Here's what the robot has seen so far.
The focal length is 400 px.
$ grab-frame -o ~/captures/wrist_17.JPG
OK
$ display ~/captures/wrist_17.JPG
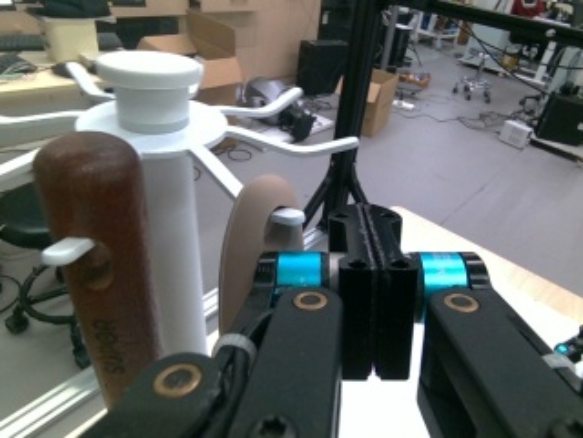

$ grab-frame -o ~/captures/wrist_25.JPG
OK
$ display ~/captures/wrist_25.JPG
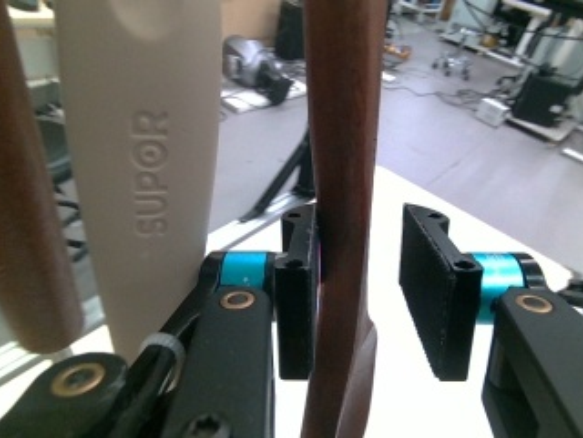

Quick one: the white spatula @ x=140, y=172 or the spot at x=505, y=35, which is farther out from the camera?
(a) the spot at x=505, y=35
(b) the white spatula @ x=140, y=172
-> a
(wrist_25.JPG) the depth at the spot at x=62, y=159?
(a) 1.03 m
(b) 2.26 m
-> a
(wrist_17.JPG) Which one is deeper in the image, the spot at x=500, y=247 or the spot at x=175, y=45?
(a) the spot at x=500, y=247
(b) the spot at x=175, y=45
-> b
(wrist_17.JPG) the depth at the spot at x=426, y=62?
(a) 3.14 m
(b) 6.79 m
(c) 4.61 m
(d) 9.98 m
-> c
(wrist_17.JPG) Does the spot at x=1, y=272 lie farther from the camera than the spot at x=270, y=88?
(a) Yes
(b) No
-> b
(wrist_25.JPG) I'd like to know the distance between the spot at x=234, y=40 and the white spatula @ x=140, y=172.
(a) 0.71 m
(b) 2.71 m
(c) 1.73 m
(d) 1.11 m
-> b
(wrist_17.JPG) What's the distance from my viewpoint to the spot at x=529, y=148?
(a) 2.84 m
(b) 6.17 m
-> a
